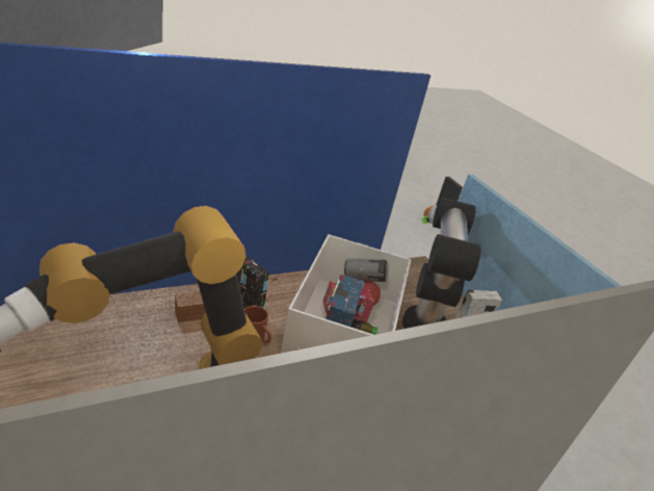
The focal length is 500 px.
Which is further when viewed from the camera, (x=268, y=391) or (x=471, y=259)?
(x=471, y=259)

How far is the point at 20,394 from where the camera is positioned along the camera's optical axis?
1089 millimetres

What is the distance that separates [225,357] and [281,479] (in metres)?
0.341

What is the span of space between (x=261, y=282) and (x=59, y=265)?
51.2cm

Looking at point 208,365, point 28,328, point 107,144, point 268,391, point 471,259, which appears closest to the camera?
point 268,391

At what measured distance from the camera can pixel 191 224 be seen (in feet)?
3.122

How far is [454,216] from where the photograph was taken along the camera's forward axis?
1513 millimetres

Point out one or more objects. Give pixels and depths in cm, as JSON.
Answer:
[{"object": "box", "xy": [253, 283], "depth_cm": 133.2}, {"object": "can", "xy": [366, 269], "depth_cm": 146.8}, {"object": "block", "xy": [188, 306], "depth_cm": 133.5}]

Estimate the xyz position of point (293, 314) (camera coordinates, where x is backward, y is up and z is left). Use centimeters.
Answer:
(-122.6, -16.8, 8.1)

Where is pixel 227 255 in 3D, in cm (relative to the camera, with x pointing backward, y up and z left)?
(-94.5, -1.9, 18.7)

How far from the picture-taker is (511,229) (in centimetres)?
157.5

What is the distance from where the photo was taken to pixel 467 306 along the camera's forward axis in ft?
4.648

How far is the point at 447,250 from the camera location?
1.287 meters

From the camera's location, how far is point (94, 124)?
1392 mm

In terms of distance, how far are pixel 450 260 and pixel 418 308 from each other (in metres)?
0.239

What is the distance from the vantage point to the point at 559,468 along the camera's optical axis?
6.563ft

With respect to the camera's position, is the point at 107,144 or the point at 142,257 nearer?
the point at 142,257

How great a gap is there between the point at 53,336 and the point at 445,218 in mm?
1113
